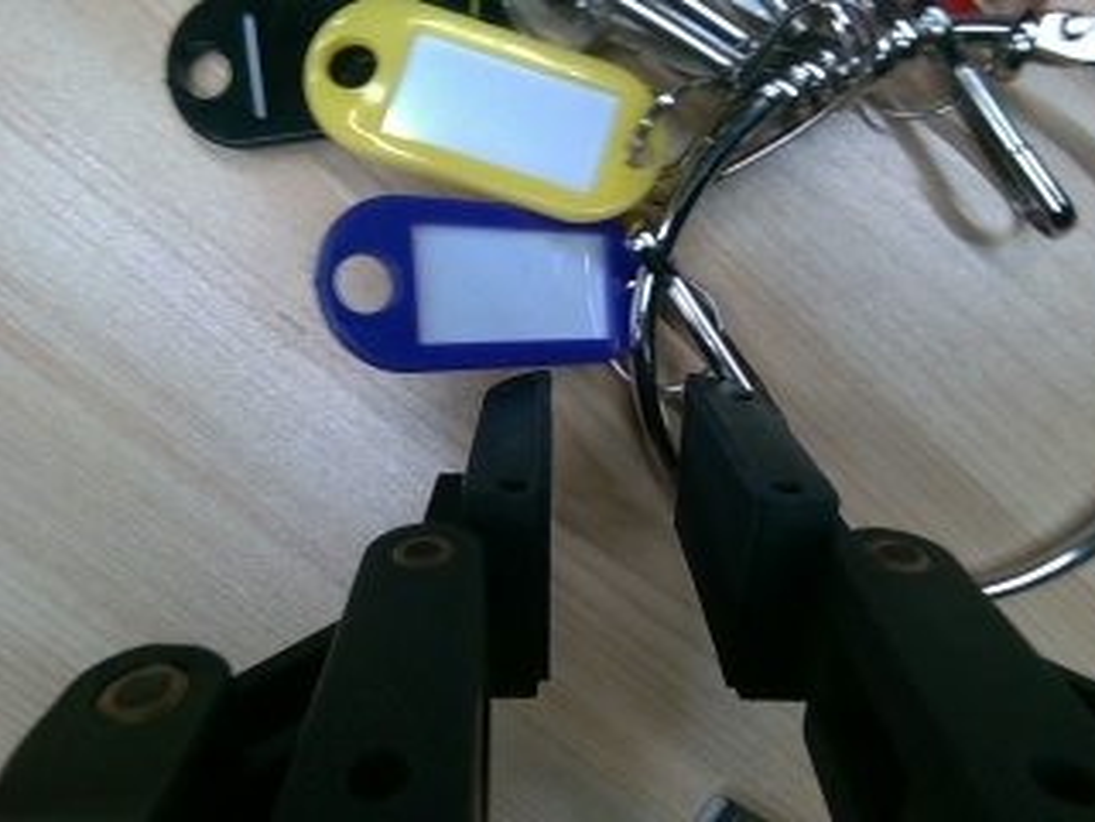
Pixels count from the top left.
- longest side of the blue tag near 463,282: 4.5 centimeters.
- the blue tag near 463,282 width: 2.4 centimeters.
